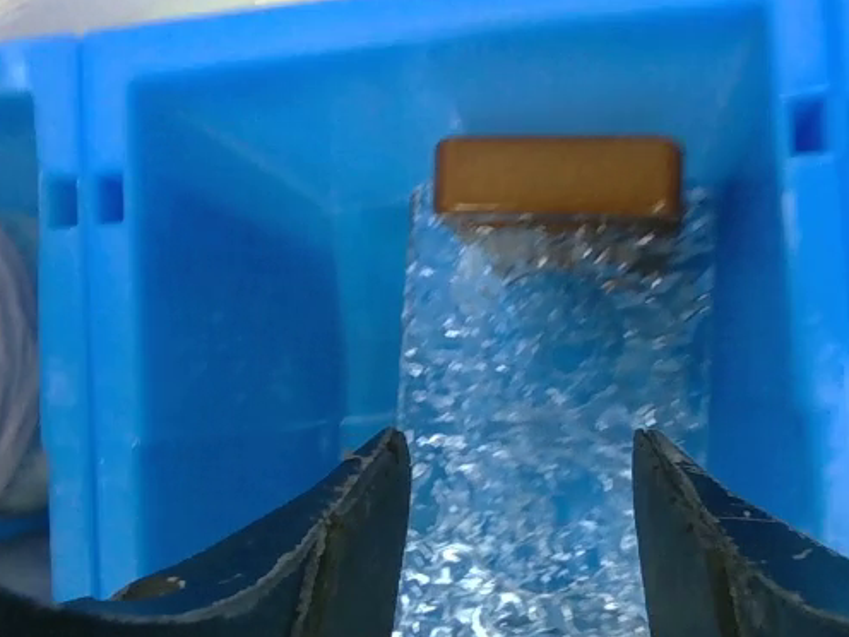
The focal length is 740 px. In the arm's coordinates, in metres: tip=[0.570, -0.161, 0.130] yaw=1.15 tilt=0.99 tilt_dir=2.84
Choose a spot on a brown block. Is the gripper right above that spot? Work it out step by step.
Brown block: pixel (558, 177)
Going straight down, the gripper lands at: (547, 447)
Error right in the image ≈ 0.006 m
Error up in the image ≈ 0.063 m
Image right, in the arm's axes = (cos(yaw), sin(yaw)) = (cos(1.15), sin(1.15)) = (0.408, 0.913)
Image up, in the arm's axes = (-sin(yaw), cos(yaw)) = (-0.913, 0.408)
Move = error right · image right + error up · image up = 0.006 · (0.408, 0.913) + 0.063 · (-0.913, 0.408) = (-0.055, 0.031) m
New position = tip + move = (0.570, -0.161) + (-0.055, 0.031) = (0.515, -0.130) m
Length of the move = √((-0.055)² + 0.031²) = 0.063 m
Lined up (within 0.02 m)? 0.063 ≥ 0.02, so no
